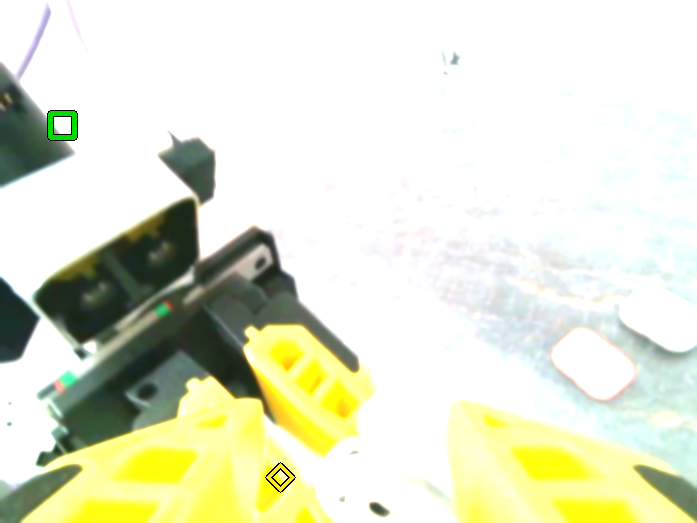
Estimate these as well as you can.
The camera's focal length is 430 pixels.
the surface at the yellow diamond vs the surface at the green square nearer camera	The surface at the yellow diamond
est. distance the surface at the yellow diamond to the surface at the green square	60 centimetres
